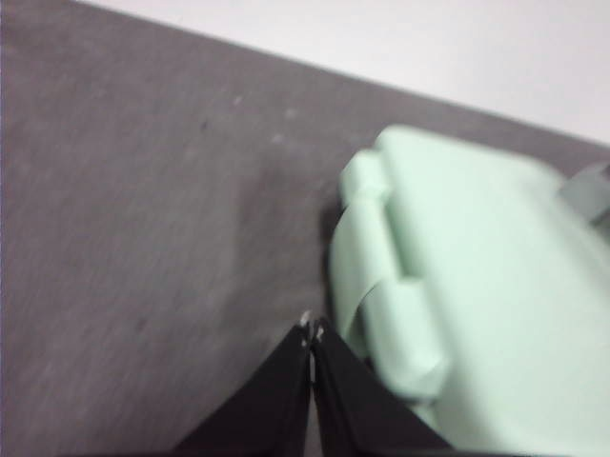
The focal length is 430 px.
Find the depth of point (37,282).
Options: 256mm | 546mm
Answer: 256mm
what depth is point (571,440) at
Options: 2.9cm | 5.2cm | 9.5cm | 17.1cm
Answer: 17.1cm
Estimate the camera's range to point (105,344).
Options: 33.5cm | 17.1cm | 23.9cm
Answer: 23.9cm
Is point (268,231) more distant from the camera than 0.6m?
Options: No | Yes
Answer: No
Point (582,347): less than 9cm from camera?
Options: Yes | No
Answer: No
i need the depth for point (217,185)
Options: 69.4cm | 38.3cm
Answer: 38.3cm
